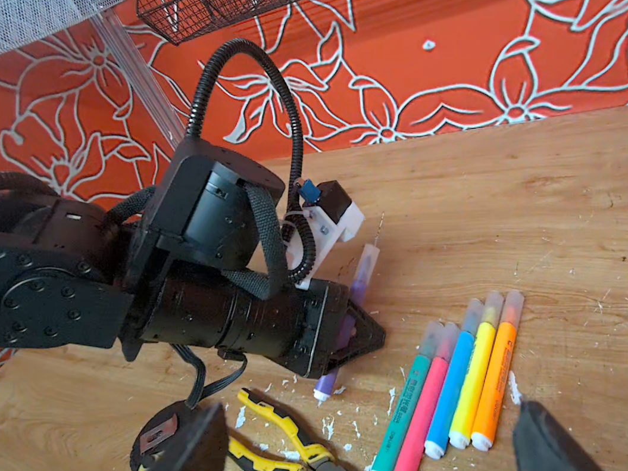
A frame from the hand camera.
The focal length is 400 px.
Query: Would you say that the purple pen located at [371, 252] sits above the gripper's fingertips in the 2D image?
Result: Yes.
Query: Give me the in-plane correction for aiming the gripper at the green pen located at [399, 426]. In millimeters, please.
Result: Right: 24 mm, then down: 205 mm.
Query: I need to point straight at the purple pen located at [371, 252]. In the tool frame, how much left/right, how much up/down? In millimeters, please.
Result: Right: 4 mm, then down: 199 mm.
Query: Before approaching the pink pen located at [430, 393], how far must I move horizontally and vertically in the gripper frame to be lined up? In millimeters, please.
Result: Right: 51 mm, then down: 195 mm.
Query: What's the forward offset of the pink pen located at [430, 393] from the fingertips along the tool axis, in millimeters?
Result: 161 mm.
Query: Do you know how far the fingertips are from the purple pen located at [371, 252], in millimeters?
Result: 409 mm.
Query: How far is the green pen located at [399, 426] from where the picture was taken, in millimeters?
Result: 313 mm.
